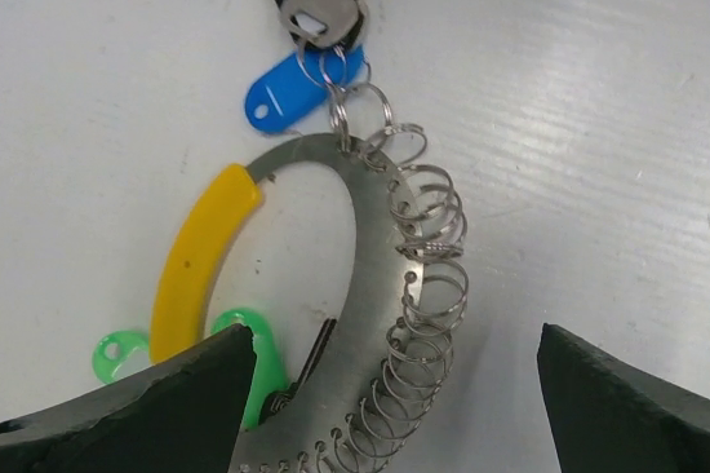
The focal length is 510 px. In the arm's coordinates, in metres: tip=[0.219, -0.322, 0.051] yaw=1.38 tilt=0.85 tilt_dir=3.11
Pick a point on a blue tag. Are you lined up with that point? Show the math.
Blue tag: at (283, 94)
Spot straight below the gripper: (413, 321)
Offset right in the picture ≈ -0.046 m
Offset up in the picture ≈ 0.080 m
Picture right, in the arm's axes = (cos(yaw), sin(yaw)) = (cos(1.38), sin(1.38)) = (0.190, 0.982)
Picture up, in the arm's axes = (-sin(yaw), cos(yaw)) = (-0.982, 0.190)
Move = offset right × picture right + offset up × picture up = -0.046 × (0.190, 0.982) + 0.080 × (-0.982, 0.190) = (-0.087, -0.030) m
New position = tip + move = (0.219, -0.322) + (-0.087, -0.030) = (0.132, -0.352) m
Distance to move = √((-0.087)² + (-0.030)²) = 0.092 m
Lined up (within 0.02 m)? 0.092 ≥ 0.02, so no
